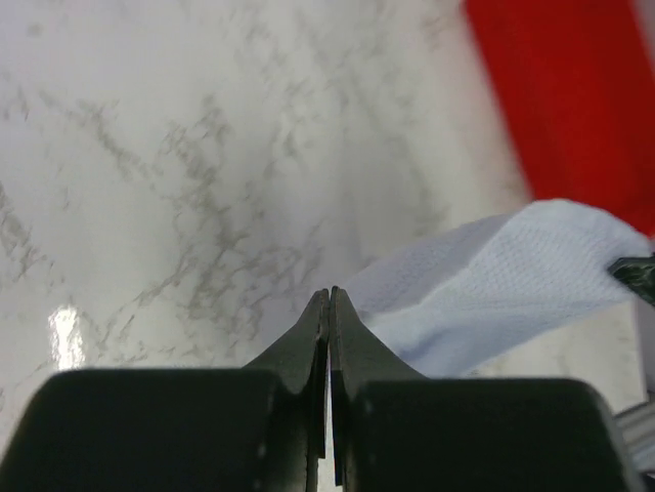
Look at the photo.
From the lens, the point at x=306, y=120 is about 45 cm away.
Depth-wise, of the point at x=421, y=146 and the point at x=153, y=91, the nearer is the point at x=153, y=91.
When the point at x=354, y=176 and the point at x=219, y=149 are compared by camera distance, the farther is the point at x=354, y=176.
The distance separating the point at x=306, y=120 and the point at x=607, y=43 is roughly 56 cm.
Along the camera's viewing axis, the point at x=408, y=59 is 52 cm out.
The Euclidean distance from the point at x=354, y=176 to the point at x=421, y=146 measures 11 cm.
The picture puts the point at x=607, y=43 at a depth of 65 cm.
